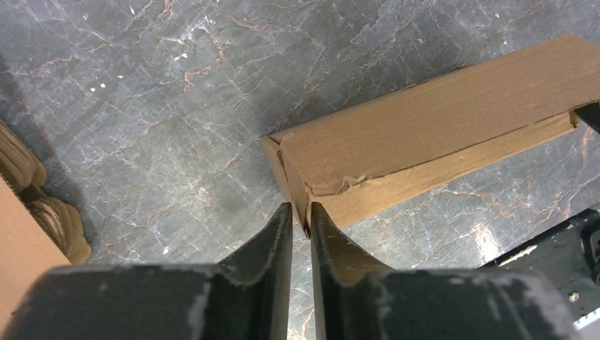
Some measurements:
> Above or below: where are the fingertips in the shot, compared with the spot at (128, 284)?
Above.
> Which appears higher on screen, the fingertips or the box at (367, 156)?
The box at (367, 156).
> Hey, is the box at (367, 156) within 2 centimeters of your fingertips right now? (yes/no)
No.
